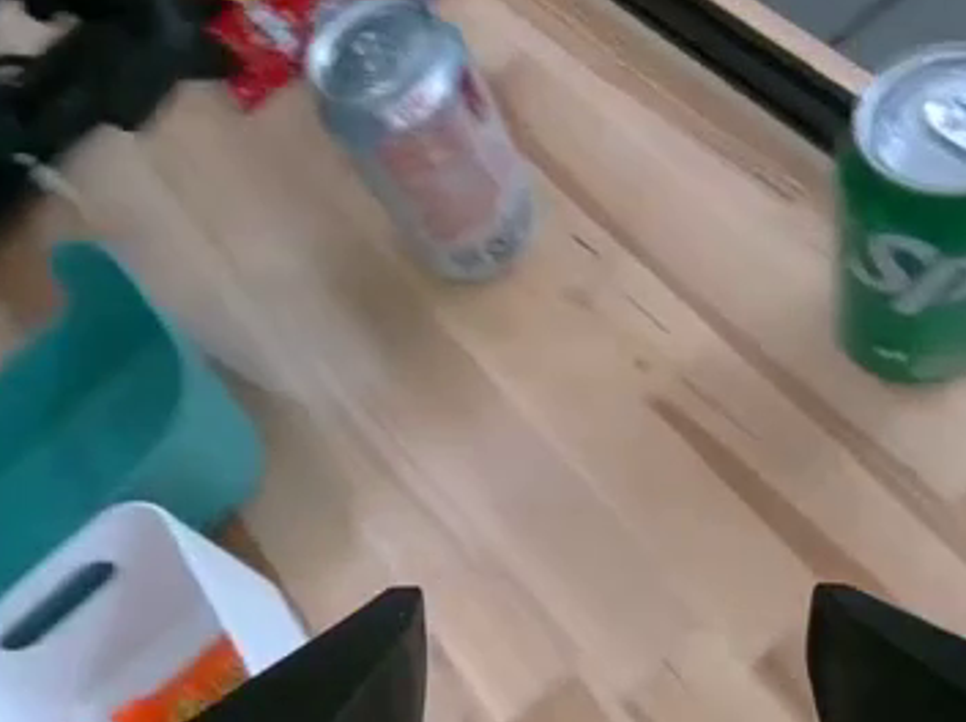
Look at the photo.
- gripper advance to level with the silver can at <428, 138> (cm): 27.5
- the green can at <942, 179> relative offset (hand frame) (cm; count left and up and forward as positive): (-10.2, 4.5, 17.1)
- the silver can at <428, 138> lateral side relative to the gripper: left
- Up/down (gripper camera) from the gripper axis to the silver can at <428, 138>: up
